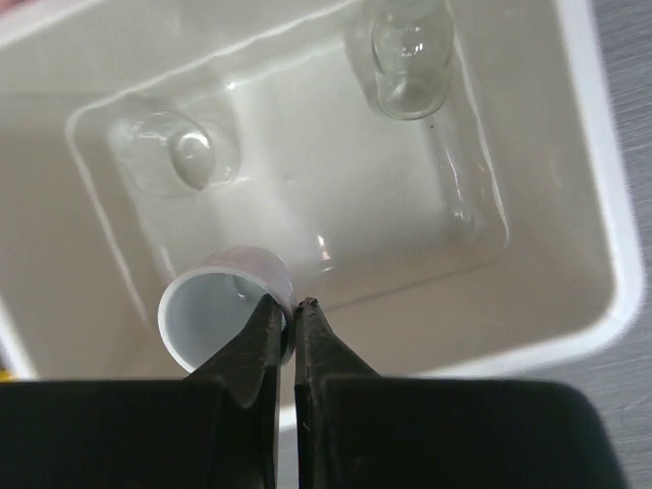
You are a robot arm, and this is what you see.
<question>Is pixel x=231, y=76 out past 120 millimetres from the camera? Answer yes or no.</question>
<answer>yes</answer>
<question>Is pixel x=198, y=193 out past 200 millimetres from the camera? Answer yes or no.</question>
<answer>yes</answer>
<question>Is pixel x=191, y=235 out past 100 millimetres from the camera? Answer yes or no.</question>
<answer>yes</answer>
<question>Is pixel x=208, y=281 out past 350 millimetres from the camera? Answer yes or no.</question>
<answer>no</answer>
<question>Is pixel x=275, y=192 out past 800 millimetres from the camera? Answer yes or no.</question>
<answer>no</answer>
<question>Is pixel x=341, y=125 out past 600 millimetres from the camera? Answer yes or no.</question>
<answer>no</answer>
